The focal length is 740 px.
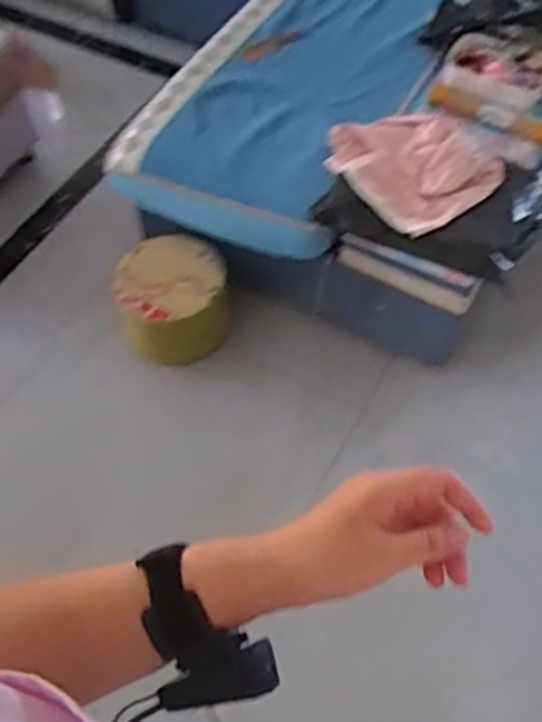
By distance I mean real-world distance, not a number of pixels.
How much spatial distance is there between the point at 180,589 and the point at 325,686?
1385 millimetres

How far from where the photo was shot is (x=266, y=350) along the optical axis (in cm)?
195.9

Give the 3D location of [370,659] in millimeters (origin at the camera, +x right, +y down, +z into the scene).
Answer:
(232, 699, 1671)

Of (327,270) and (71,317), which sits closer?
(327,270)

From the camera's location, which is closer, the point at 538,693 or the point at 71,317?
the point at 538,693

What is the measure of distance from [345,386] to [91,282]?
795 millimetres

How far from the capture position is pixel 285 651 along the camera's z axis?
1.669m

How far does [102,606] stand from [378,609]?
1418 mm

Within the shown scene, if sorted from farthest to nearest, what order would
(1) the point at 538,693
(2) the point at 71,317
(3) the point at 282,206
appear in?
1. (2) the point at 71,317
2. (3) the point at 282,206
3. (1) the point at 538,693

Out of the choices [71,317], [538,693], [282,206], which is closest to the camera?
[538,693]

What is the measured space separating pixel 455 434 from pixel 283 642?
2.263ft

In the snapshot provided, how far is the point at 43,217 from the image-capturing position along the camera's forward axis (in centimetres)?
234.1

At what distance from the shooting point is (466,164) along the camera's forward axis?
5.455ft

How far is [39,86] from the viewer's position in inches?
88.17

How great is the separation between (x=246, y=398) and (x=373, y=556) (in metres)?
1.566

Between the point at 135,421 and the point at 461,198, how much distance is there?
3.242 ft

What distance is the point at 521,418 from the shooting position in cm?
191.0

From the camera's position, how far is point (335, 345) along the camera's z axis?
1930 millimetres

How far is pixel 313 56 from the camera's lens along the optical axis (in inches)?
83.03

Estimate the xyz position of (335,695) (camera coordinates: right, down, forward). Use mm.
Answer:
(147, 766, 1626)

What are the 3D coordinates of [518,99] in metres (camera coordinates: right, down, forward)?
(0.593, -0.624, 1.813)

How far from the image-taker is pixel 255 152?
1.897 meters

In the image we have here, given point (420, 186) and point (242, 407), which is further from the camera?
point (242, 407)
